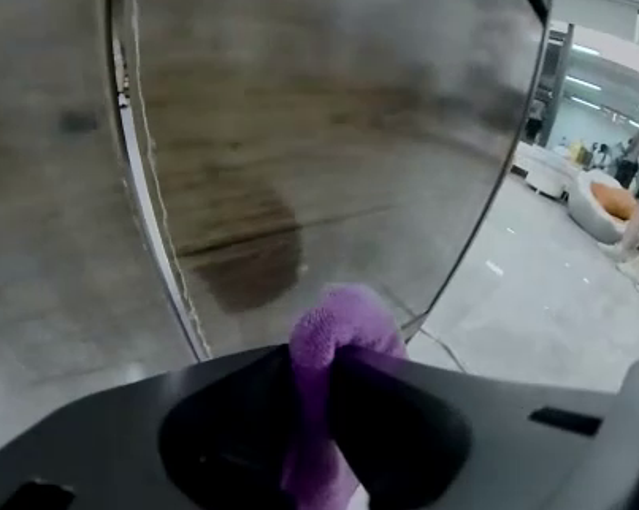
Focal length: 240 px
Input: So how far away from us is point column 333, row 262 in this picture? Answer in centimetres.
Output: 17.7 cm
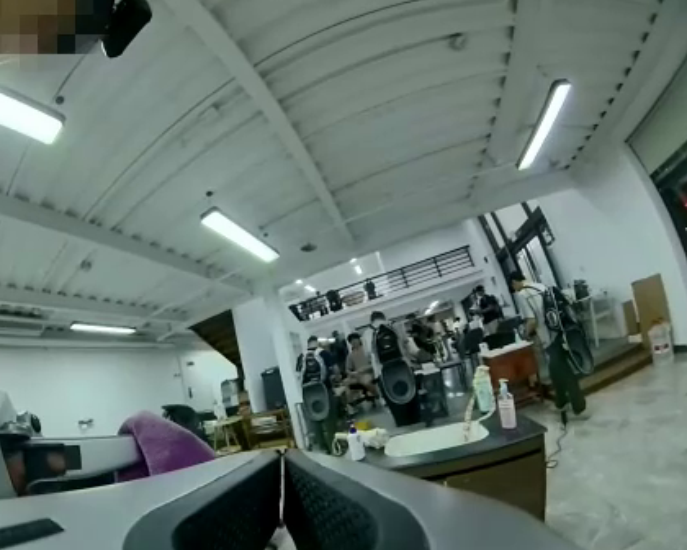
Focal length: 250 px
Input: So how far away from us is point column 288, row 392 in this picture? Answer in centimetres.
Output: 334.5 cm
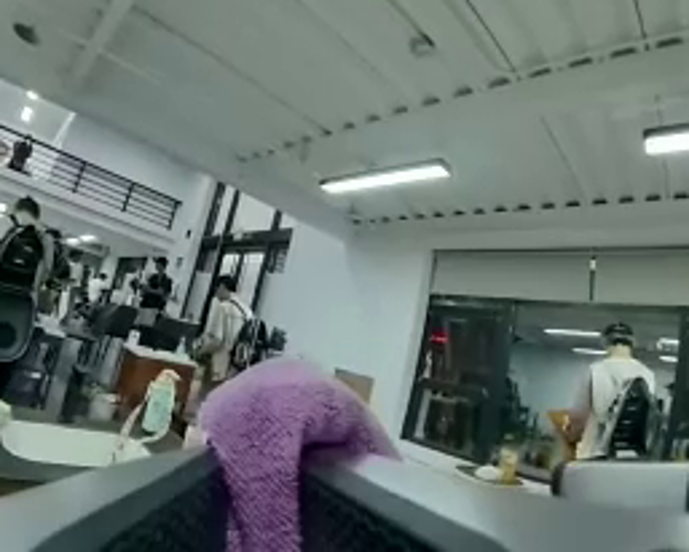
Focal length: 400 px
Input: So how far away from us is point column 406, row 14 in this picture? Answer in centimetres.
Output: 188.7 cm
